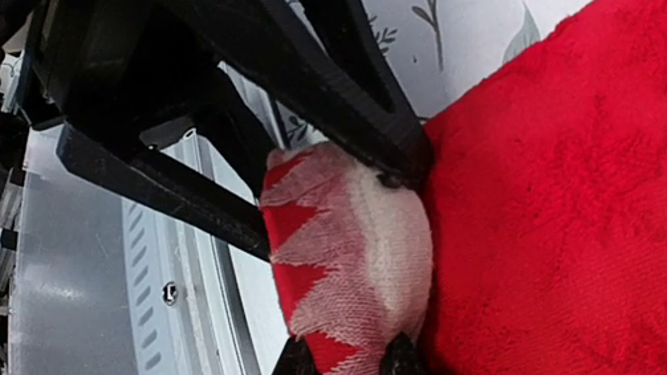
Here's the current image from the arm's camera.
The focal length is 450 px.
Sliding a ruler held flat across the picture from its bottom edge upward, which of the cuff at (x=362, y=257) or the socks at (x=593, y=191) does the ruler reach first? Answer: the cuff
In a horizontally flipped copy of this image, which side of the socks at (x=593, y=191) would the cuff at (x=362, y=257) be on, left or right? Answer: right
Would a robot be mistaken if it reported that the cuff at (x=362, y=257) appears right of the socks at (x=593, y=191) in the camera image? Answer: yes
